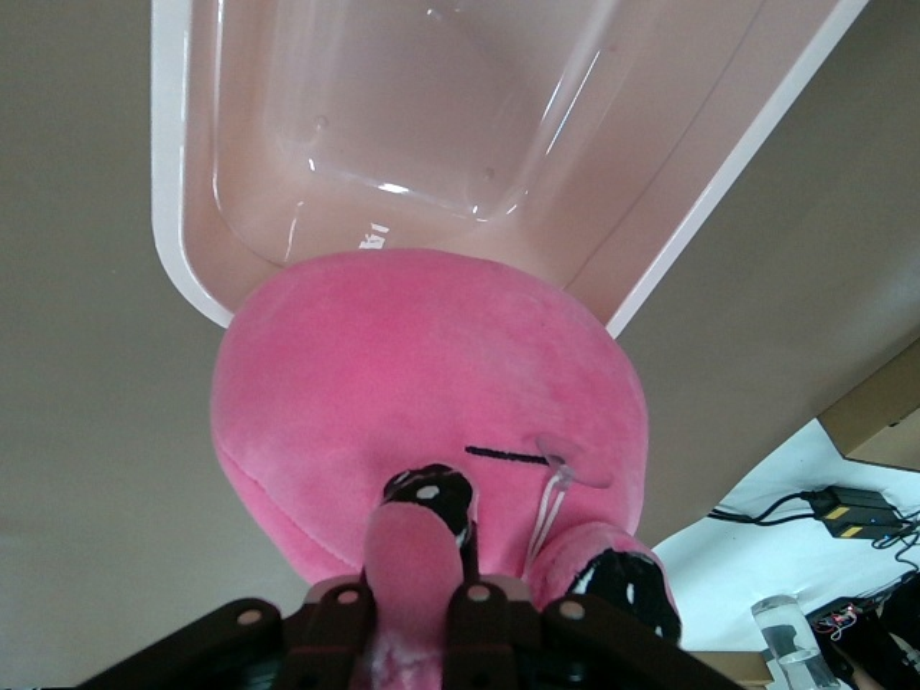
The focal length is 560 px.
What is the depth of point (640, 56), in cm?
32.1
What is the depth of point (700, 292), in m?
0.488
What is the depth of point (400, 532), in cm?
12.2
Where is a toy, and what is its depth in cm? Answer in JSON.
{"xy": [413, 396], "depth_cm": 18.8}
